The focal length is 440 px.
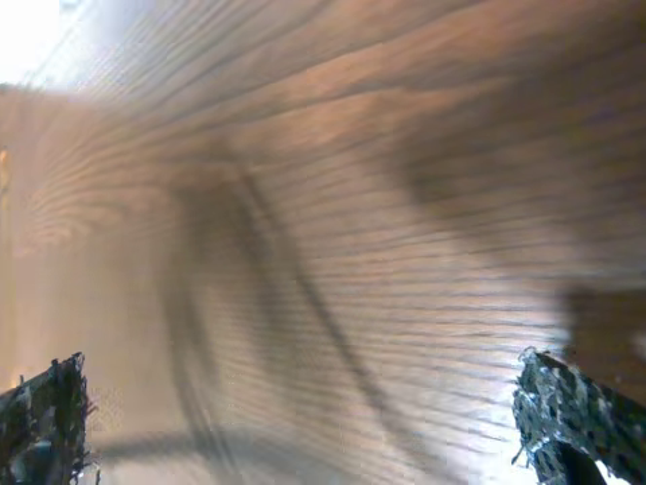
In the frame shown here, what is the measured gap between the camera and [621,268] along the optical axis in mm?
98

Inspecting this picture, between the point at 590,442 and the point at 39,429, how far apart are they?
92 mm

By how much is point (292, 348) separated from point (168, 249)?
12.5 cm

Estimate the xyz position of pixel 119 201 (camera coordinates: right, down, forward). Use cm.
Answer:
(-16.0, -3.2, 33.1)

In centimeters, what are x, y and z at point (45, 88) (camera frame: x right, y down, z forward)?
(-34.5, -19.1, 51.4)

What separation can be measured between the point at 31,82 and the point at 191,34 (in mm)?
493

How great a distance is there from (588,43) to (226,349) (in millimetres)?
189

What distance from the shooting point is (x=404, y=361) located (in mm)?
141

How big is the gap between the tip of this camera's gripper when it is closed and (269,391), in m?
0.106

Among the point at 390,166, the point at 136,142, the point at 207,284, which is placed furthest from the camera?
the point at 136,142

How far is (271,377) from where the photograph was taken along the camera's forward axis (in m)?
0.193

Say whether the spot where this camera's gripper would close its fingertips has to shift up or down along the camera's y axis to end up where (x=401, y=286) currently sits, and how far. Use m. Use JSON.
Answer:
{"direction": "up", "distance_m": 0.021}

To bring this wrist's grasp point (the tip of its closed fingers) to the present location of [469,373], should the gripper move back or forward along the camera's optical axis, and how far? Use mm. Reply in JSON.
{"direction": "forward", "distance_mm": 30}

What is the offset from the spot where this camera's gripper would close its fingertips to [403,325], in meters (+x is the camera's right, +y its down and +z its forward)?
(0.032, -0.008, 0.046)

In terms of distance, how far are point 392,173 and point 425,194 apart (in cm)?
1.4

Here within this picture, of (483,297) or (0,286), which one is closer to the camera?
(483,297)

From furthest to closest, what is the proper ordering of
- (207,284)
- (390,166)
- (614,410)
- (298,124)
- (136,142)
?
1. (136,142)
2. (207,284)
3. (298,124)
4. (390,166)
5. (614,410)

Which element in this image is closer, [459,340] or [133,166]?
[459,340]

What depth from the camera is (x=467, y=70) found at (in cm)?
12.2

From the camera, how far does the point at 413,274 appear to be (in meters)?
0.137

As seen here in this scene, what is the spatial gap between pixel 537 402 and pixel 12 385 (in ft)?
3.251

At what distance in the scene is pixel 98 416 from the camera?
396 mm

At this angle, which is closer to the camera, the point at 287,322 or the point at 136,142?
the point at 287,322

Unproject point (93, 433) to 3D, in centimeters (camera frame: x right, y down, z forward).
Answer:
(-22.7, 18.8, 41.4)

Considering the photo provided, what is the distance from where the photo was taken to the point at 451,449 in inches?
5.12

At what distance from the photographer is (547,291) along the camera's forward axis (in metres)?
0.109

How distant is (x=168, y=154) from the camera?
0.854 feet
